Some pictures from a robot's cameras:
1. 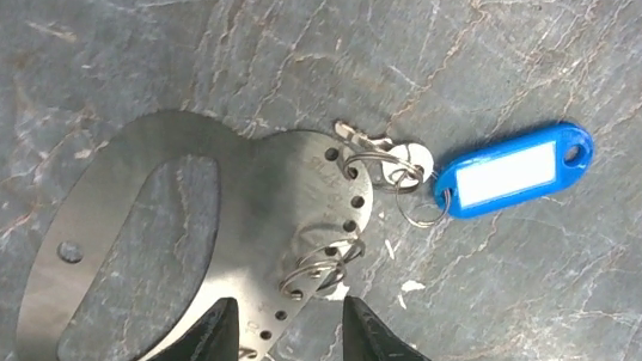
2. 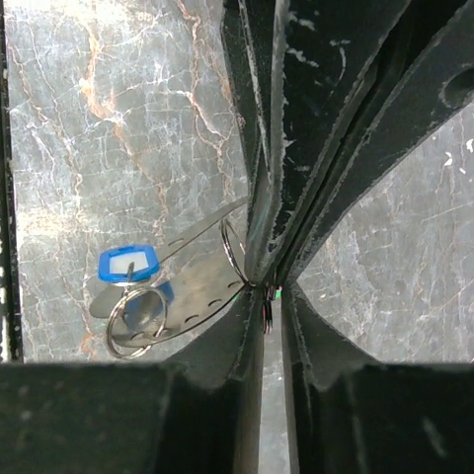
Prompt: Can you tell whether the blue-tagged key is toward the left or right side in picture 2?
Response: left

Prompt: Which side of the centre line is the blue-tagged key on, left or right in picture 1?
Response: right

